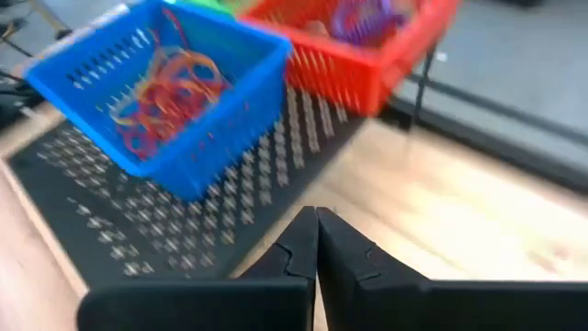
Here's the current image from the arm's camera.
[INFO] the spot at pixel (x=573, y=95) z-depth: 52.4 inches
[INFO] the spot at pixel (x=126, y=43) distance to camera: 9.3 inches
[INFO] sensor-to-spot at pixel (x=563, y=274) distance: 9.9 inches
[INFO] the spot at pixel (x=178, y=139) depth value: 5.5 inches
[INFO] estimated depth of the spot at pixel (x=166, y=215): 7.3 inches
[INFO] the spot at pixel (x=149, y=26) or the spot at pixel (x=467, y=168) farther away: the spot at pixel (x=467, y=168)
